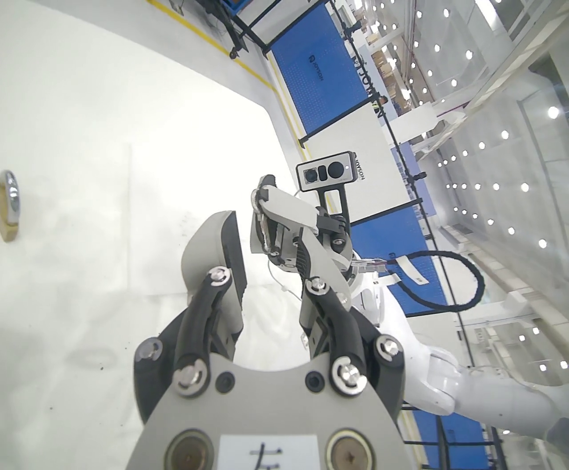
The surface at 227,386 has a depth from the camera of 0.06 m.
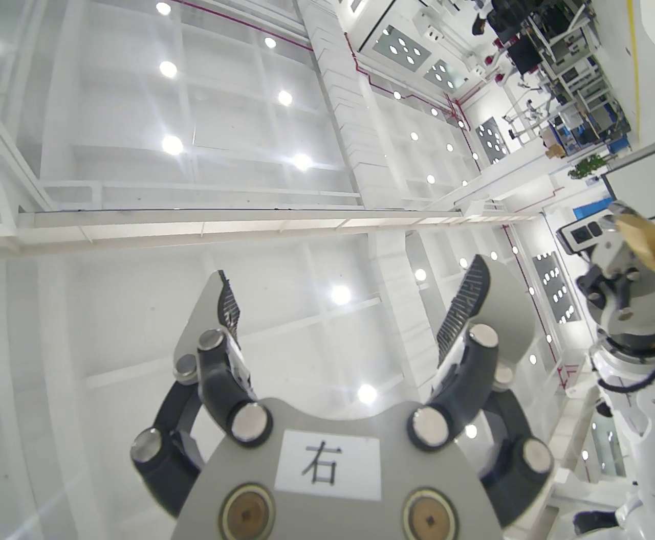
The surface at 296,170 has a depth from the camera of 3.97 m.
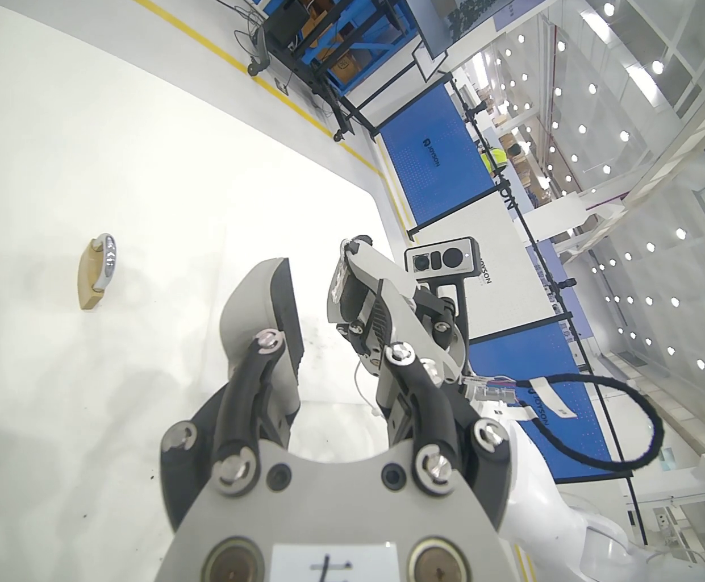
The brass padlock seen at 94,272 has a depth from the camera of 0.18 m.
